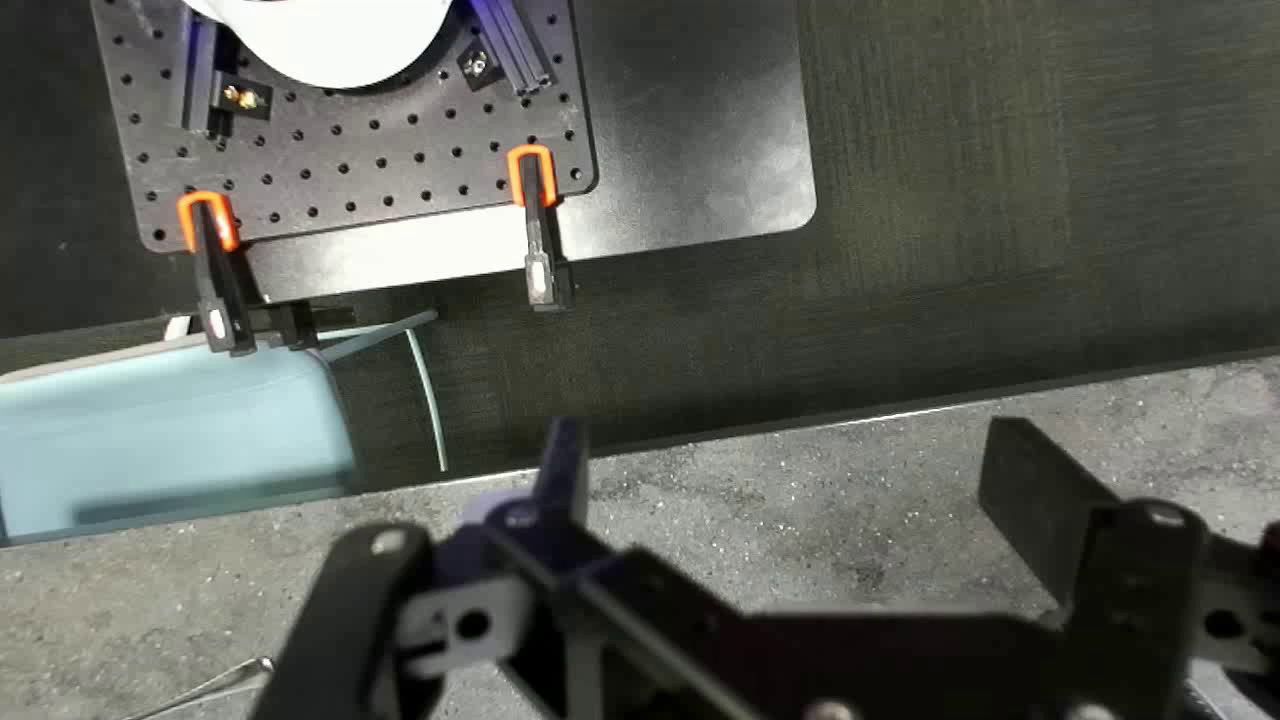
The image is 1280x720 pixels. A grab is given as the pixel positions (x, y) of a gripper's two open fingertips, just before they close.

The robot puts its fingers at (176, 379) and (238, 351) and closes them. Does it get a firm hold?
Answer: No

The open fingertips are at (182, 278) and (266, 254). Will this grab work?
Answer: Yes

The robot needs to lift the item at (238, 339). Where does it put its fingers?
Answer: [[192, 280], [256, 268]]

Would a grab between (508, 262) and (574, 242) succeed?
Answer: Yes

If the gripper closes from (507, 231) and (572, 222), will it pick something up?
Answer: Yes

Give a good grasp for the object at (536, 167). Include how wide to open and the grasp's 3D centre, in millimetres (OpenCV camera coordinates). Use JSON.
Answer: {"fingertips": [[513, 231], [566, 226]], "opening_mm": 35, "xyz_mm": [-69, -88, 480]}

